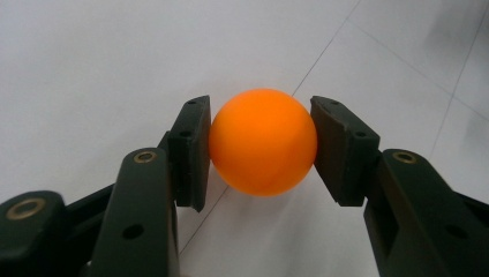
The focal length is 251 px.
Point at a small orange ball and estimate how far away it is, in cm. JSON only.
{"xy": [263, 141], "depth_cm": 7.9}
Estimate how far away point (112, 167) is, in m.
0.11
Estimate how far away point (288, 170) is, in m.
0.08
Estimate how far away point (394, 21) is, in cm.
18.7
